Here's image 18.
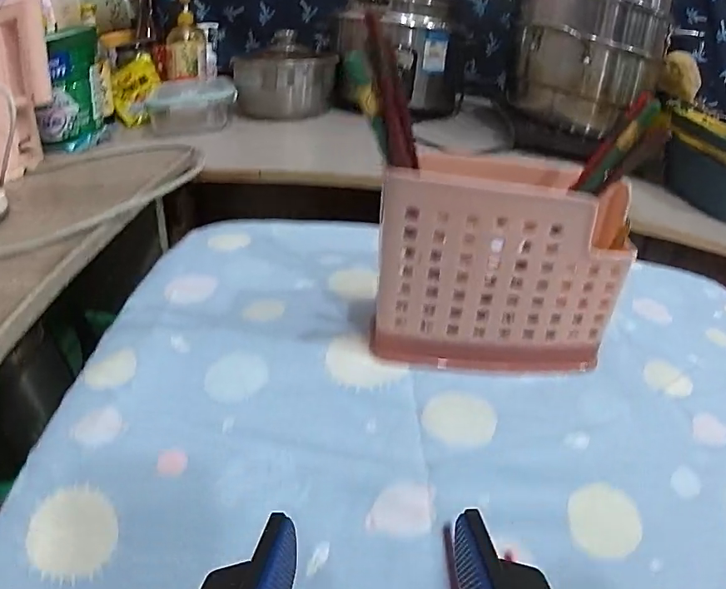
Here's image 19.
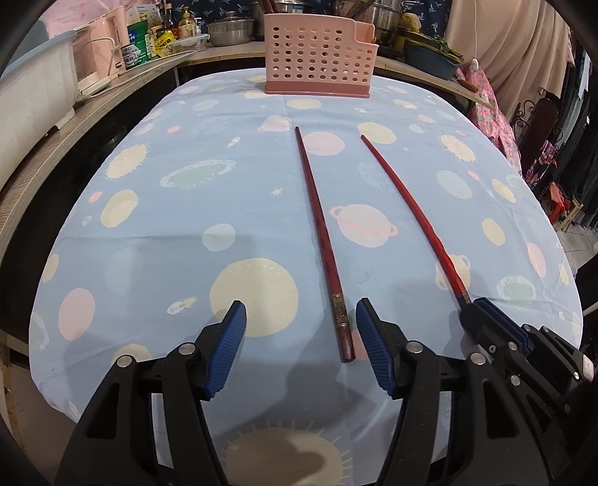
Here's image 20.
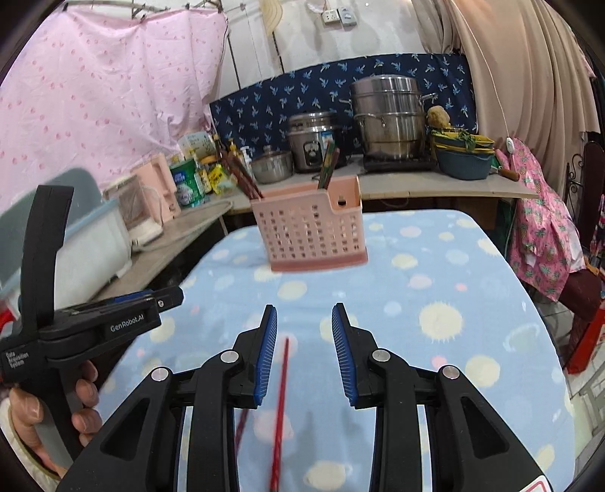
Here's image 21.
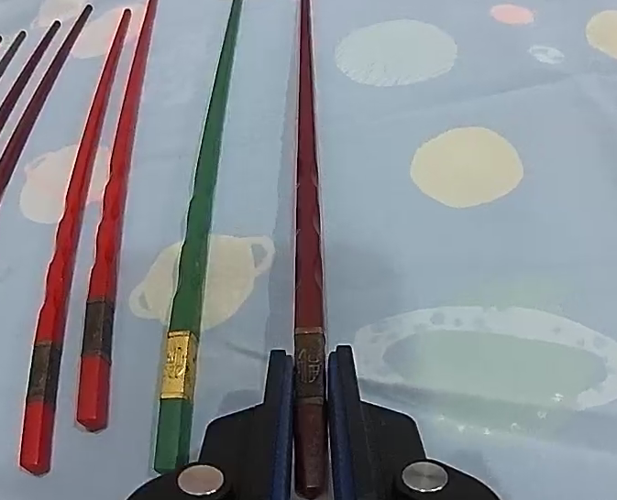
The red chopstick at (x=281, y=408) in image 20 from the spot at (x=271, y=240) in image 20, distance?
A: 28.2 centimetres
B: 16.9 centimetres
A
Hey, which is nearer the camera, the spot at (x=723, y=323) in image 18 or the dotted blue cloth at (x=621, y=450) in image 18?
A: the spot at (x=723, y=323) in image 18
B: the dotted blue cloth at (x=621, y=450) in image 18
B
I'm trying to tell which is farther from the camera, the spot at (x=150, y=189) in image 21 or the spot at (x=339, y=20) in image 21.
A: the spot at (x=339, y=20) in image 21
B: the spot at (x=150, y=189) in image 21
A
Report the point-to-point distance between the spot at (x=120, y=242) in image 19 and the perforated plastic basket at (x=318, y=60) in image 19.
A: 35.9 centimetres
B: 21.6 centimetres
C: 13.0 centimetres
A
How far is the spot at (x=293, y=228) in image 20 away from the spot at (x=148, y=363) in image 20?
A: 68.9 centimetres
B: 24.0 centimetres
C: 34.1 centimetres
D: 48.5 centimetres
C
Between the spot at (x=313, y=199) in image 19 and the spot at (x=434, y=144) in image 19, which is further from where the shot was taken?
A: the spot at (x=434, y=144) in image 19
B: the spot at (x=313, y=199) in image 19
A
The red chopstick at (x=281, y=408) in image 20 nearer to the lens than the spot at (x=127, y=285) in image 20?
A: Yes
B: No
A
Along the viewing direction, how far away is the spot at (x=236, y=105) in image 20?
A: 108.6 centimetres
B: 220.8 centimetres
A
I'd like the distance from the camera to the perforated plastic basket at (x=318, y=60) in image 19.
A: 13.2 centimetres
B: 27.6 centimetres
B
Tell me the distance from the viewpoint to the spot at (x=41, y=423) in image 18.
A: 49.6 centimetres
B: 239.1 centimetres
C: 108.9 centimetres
A
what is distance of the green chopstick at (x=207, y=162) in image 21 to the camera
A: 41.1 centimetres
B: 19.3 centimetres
B
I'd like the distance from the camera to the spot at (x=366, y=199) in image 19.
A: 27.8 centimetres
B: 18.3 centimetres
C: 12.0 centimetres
B
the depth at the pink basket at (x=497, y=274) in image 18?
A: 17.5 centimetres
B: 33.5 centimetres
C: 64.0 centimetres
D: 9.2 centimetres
B
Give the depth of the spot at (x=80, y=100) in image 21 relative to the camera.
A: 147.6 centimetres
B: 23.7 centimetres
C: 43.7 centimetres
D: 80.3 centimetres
B
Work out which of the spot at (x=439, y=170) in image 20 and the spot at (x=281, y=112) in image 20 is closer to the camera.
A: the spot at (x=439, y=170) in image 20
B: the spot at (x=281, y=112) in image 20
A
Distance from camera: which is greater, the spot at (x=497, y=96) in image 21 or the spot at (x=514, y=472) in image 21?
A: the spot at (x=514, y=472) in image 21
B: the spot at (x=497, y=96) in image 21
B
